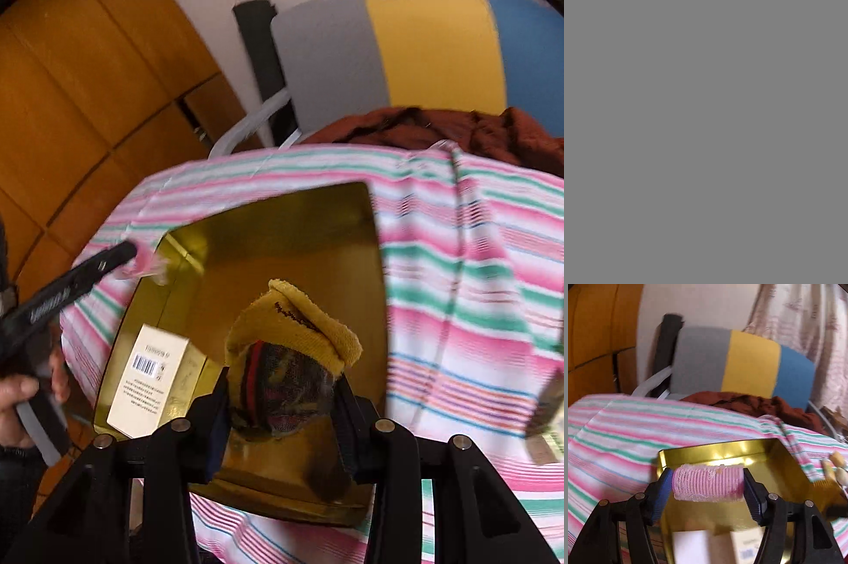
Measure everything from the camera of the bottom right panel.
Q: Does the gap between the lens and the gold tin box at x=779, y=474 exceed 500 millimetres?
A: Nope
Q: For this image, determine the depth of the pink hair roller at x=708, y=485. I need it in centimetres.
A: 10.6
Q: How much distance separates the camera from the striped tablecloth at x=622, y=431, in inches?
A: 12.3
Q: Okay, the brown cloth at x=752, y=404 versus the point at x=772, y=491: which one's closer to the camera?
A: point at x=772, y=491
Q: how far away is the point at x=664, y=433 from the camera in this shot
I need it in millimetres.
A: 327
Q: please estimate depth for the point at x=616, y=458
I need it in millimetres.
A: 241
